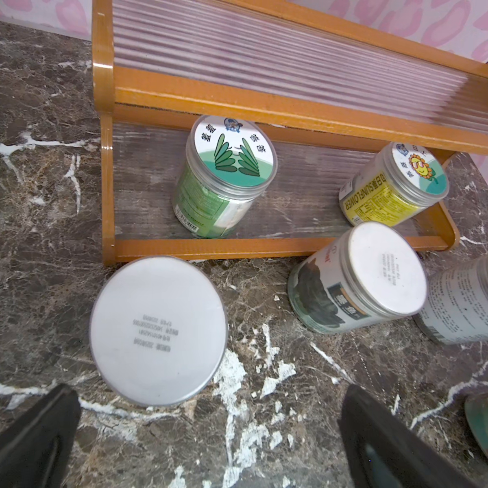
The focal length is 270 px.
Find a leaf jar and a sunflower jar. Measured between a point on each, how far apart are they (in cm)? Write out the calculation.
Leaf jar: at (227, 168), depth: about 22.8 cm
Sunflower jar: at (396, 186), depth: about 30.8 cm
Gap across the image: about 19.7 cm
Depth gap = 30.8 - 22.8 = 8.0 cm
Distance = sqrt(gap across the image^2 + depth gap^2) = sqrt(19.7^2 + 8.0^2) = 21.3 cm
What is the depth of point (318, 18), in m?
0.258
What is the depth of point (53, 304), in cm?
24.3
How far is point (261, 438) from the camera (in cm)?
24.8
